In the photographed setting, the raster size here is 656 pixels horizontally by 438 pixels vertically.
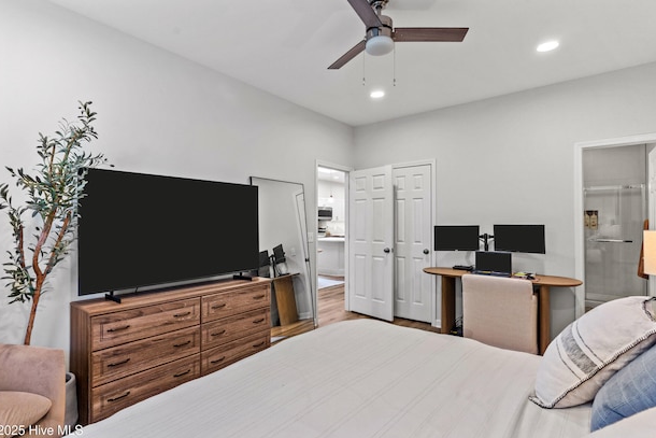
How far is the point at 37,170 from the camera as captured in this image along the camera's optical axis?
2.16 metres

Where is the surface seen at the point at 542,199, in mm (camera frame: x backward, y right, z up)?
(-3573, 2351, 212)

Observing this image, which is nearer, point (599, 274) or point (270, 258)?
point (270, 258)

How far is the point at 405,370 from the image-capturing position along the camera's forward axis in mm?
1501

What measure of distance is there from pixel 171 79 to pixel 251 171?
3.66ft

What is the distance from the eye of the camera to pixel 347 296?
16.4 ft

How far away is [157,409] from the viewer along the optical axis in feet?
3.86

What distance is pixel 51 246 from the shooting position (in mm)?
2207

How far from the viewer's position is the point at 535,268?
360cm

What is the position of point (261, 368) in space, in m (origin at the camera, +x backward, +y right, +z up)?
(-1.51, -0.31, -0.69)

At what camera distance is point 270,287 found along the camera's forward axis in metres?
3.38

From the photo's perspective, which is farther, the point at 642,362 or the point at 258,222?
the point at 258,222

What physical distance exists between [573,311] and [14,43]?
5171 millimetres

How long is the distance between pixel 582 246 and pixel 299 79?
3378 mm

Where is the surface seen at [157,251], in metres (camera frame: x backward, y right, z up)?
(-2.59, -1.34, -0.25)

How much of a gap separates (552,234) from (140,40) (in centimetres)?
434

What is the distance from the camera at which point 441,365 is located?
156 centimetres

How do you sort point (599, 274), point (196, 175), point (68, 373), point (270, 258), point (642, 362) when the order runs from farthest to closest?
point (599, 274) → point (270, 258) → point (196, 175) → point (68, 373) → point (642, 362)

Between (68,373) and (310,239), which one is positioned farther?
(310,239)

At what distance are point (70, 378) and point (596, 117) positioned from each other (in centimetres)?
492

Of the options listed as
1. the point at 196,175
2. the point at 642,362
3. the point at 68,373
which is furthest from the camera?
the point at 196,175

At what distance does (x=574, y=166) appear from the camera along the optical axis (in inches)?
133

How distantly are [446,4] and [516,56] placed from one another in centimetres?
112
